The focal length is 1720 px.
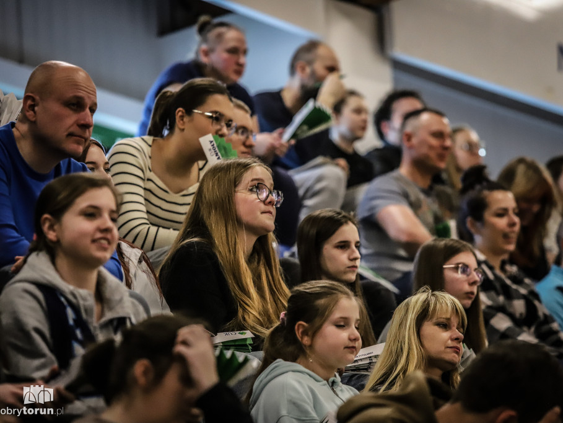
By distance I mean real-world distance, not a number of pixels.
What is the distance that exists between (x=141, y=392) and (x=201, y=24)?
6.07 metres

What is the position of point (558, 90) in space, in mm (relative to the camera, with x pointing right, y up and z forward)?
(2370, 1031, 14702)

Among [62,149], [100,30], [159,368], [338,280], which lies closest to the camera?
[159,368]

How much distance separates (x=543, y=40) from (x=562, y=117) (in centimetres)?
174

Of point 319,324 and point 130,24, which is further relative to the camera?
point 130,24

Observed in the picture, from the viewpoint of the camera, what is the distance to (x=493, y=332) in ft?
23.4

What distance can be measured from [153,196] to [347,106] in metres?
3.95

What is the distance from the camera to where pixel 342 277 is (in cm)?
613

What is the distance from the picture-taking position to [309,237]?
6.24 m

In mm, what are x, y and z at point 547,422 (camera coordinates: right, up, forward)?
(580, -459, 3752)

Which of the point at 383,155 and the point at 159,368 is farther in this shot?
the point at 383,155

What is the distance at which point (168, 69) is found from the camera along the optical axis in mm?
8266

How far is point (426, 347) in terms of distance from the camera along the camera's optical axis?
5.42 m

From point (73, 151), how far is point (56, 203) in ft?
3.54

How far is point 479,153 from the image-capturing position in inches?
446

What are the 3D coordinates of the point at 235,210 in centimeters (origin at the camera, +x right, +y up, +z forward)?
(-15, 0, 559)

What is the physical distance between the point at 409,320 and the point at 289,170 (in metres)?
3.51

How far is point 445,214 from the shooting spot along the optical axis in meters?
9.23

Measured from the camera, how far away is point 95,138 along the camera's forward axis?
242 inches

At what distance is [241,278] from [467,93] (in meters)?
10.3

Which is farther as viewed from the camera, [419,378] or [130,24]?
[130,24]

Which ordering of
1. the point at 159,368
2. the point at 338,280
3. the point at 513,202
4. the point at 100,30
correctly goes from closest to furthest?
the point at 159,368
the point at 338,280
the point at 513,202
the point at 100,30

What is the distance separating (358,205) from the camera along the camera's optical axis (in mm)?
8601
